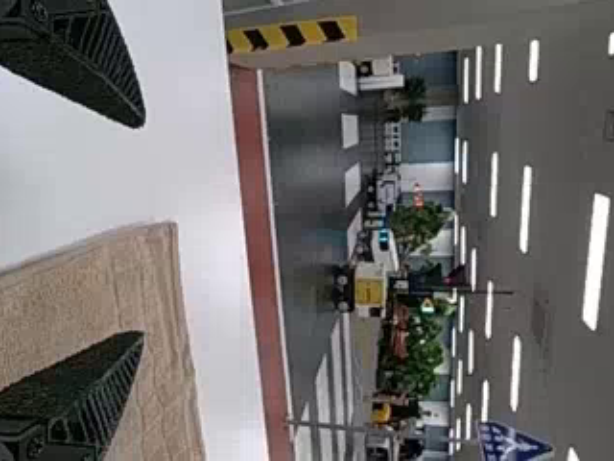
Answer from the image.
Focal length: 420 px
### Of the two, the surface at (576, 279) and the surface at (198, 179), which one is farther back?
surface at (576, 279)

### The surface at (561, 143) or the surface at (263, 362), which one's closer?
surface at (263, 362)

### Is the camera more than 9 m away from the surface at (307, 183)? Reply YES or NO.
NO

### I need the actual distance from the surface at (221, 50) to the surface at (256, 106), not the on-screen one. (in m)
2.47

